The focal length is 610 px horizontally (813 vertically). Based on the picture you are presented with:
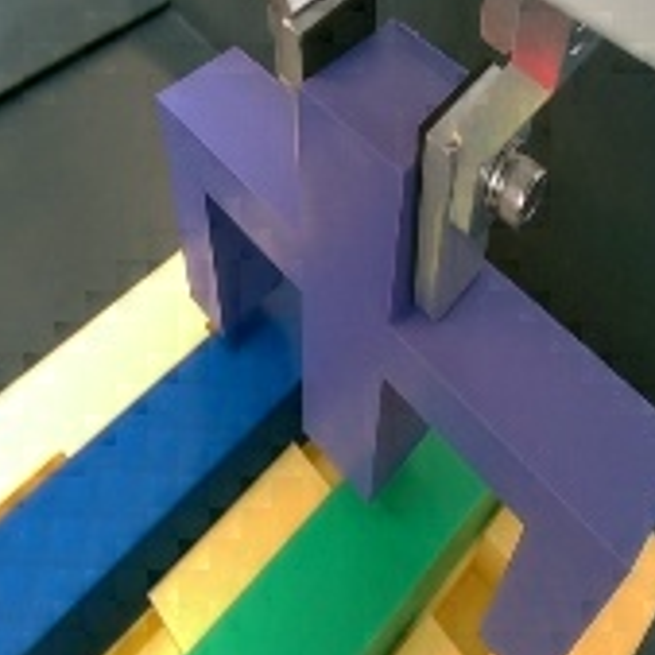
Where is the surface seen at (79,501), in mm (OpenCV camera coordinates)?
(-83, 44, 205)

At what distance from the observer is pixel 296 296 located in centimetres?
24.3

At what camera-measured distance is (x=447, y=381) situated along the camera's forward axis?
0.449ft

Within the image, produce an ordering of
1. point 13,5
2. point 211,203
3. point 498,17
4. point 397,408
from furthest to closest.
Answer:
point 13,5
point 211,203
point 397,408
point 498,17

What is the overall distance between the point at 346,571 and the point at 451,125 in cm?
11.9

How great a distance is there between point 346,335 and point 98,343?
15.4cm

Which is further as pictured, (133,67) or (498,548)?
(133,67)

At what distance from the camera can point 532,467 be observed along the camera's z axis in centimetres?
12.6

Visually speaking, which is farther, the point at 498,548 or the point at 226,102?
the point at 498,548

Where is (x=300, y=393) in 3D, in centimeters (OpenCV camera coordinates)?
(-1.0, 1.9, 23.2)

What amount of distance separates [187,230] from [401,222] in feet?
0.348

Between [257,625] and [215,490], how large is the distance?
48mm

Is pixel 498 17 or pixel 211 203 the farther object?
pixel 211 203

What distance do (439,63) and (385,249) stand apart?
0.034m

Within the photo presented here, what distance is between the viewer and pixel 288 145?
0.567ft

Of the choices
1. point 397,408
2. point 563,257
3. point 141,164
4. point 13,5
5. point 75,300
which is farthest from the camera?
point 13,5

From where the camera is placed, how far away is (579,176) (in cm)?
28.5

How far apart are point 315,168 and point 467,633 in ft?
0.489

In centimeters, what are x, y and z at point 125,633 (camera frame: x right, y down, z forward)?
(-7.3, 8.3, 21.9)

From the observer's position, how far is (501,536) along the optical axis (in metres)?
0.231

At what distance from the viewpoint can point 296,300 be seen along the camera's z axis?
0.243 meters

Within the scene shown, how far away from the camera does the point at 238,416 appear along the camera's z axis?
0.723 feet

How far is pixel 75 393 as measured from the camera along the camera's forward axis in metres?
0.258
